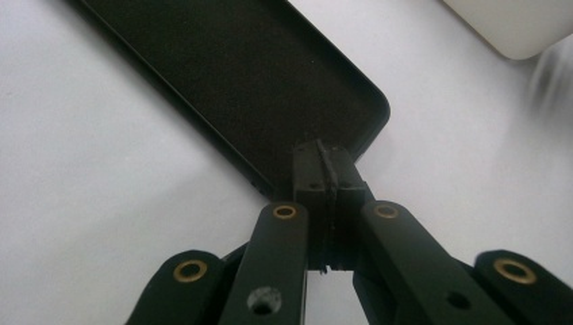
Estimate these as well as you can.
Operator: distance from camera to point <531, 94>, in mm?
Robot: About 216 millimetres.
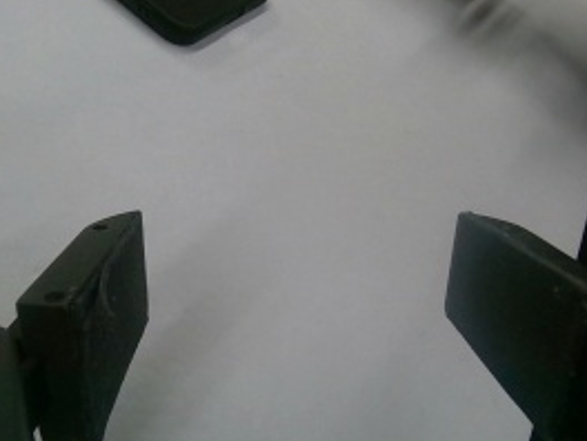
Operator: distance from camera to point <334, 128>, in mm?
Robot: About 229 millimetres.
